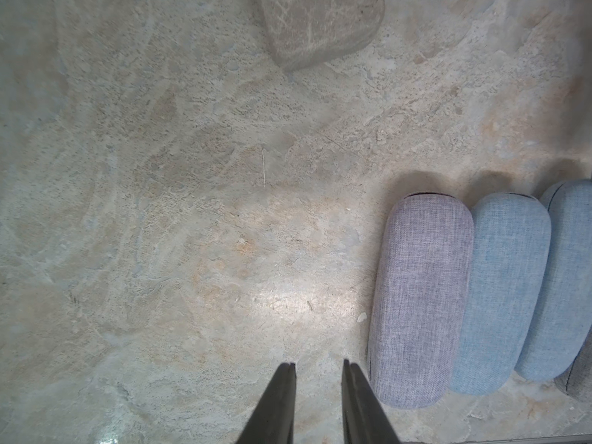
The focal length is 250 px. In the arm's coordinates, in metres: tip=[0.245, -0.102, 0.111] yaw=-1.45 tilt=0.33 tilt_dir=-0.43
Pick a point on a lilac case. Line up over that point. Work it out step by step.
Lilac case: pixel (419, 304)
Where the gripper would land: (297, 272)
Offset right in the picture ≈ 0.083 m
Offset up in the picture ≈ -0.016 m
Picture right, in the arm's axes = (cos(yaw), sin(yaw)) = (cos(-1.45), sin(-1.45)) = (0.121, -0.993)
Picture up, in the arm's axes = (-sin(yaw), cos(yaw)) = (0.993, 0.121)
Move = offset right × picture right + offset up × picture up = 0.083 × (0.121, -0.993) + (-0.016) × (0.993, 0.121) = (-0.006, -0.084) m
Goal = tip + move = (0.245, -0.102) + (-0.006, -0.084) = (0.239, -0.186) m
Distance to move = √((-0.006)² + (-0.084)²) = 0.084 m
Lined up to begin with (within 0.02 m)? 0.084 ≥ 0.02, so no
